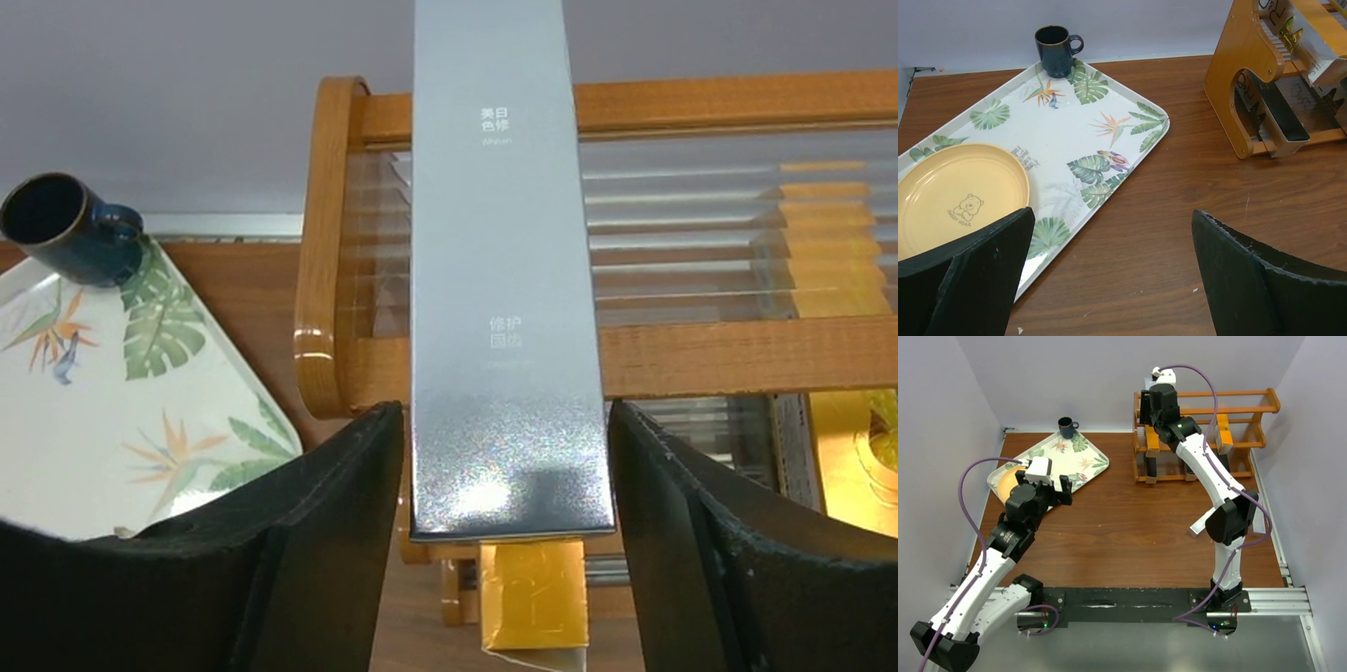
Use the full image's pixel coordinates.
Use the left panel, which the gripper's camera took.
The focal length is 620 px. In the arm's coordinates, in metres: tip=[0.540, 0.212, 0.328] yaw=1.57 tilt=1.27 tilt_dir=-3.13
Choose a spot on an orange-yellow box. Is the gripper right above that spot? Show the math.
Orange-yellow box: at (534, 604)
Where the gripper would land: (504, 414)
Offset right in the picture: about 0.005 m
Offset up in the picture: about -0.044 m
Picture right, in the arm's axes = (cos(yaw), sin(yaw)) = (cos(1.57), sin(1.57)) = (0.001, 1.000)
Picture up, in the arm's axes = (-sin(yaw), cos(yaw)) = (-1.000, 0.001)
Move = offset right * picture right + offset up * picture up = 0.005 * (0.001, 1.000) + (-0.044) * (-1.000, 0.001) = (0.044, 0.005) m
Goal = tip + move = (0.540, 0.212) + (0.044, 0.005) = (0.584, 0.217) m
Length of the move = sqrt(0.044^2 + 0.005^2) = 0.044 m
Lined up (within 0.02 m)? 0.044 >= 0.02, so no
